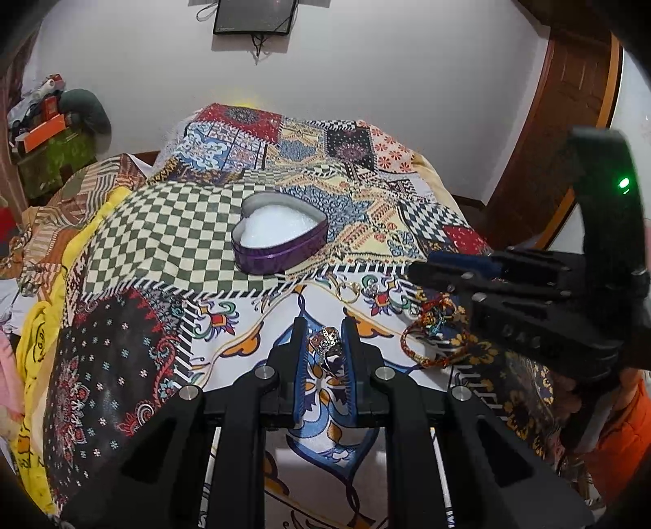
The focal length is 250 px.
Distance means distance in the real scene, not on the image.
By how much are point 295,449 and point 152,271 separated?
0.647ft

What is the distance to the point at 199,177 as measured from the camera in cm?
35.7

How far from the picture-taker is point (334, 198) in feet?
1.165

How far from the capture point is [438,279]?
0.143 metres

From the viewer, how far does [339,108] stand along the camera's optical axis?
128.2cm

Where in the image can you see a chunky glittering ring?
[326, 342]

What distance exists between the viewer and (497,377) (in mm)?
135

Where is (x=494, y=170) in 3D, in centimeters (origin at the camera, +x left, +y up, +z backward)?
(-150.7, 82.0, -176.5)

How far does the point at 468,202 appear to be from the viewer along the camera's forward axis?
1990mm

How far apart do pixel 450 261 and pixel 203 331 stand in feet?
0.647

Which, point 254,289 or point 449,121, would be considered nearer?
point 254,289

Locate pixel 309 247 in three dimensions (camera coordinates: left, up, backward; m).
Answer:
(0.017, 0.015, -0.250)

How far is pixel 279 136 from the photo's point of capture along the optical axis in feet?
2.108

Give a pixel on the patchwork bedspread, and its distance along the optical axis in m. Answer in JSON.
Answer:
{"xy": [171, 228], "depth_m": 0.246}

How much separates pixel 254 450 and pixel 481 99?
208.9cm

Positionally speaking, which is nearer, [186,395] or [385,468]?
[186,395]

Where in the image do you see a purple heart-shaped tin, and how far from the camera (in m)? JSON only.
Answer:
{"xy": [281, 236], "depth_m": 0.248}

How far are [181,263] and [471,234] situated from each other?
0.452 metres

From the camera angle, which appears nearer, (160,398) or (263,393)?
(263,393)

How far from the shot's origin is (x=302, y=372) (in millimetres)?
82

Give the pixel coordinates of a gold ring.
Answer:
[348, 291]
